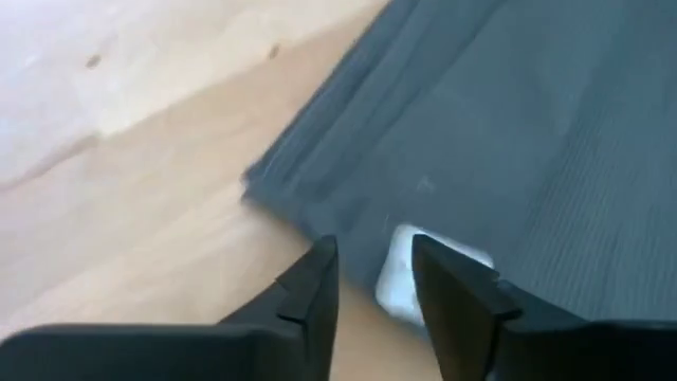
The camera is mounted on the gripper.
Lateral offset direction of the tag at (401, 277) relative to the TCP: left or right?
Right.
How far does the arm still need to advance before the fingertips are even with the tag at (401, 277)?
Roughly 0.038 meters.
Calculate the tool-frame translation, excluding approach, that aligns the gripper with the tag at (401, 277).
Right 0.017 meters, down 0.035 meters.
